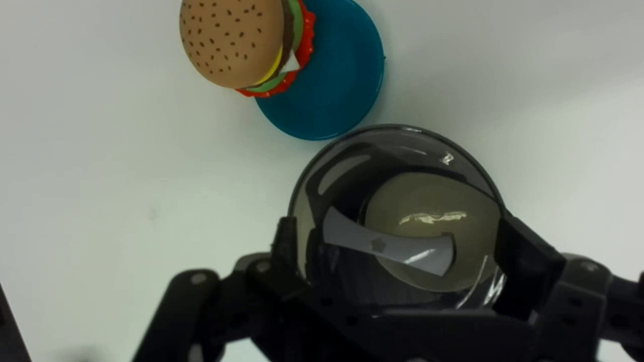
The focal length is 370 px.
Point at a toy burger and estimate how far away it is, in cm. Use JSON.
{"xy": [247, 36], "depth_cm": 19.6}
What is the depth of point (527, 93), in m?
0.223
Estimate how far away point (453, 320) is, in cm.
9.5
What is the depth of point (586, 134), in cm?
21.9
